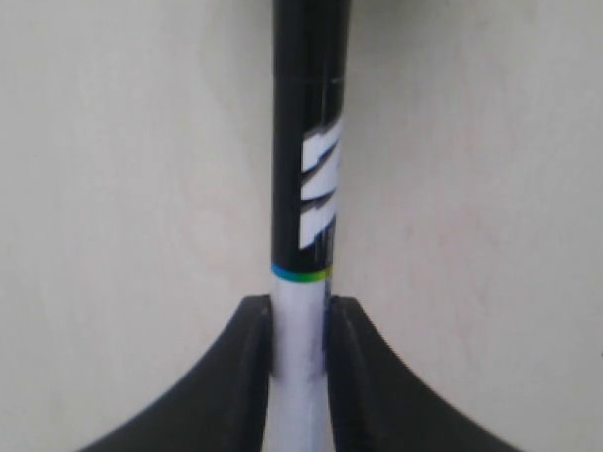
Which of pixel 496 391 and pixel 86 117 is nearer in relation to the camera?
pixel 86 117

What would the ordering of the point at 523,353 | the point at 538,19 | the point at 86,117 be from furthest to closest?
the point at 523,353 → the point at 86,117 → the point at 538,19

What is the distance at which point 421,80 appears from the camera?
12.9 cm

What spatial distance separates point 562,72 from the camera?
0.410 ft

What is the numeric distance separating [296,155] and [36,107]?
0.094 metres

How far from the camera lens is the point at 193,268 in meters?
0.163

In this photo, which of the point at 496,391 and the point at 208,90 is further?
the point at 496,391

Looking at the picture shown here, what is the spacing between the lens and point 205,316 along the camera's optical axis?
0.563ft

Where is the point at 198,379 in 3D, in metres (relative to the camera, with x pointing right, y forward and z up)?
(-0.017, 0.081, -0.025)

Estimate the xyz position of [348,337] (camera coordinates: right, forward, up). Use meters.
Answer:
(0.009, 0.096, -0.021)

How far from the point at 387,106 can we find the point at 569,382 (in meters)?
0.116

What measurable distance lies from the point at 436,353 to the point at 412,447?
0.113 m

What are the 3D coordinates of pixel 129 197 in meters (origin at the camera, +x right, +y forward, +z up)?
(-0.054, 0.152, 0.009)

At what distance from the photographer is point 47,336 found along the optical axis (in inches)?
7.19

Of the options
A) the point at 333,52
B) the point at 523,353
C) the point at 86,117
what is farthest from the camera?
the point at 523,353

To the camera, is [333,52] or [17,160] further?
[17,160]

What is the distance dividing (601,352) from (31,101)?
0.637ft

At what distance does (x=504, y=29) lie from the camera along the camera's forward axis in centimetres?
12.1

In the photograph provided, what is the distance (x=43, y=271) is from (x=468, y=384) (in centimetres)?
15.2

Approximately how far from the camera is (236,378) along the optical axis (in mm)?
81

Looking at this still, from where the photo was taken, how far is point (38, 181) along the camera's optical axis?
153 millimetres

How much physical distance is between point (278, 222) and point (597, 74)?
9.2 cm

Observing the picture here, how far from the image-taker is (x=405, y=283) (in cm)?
15.8
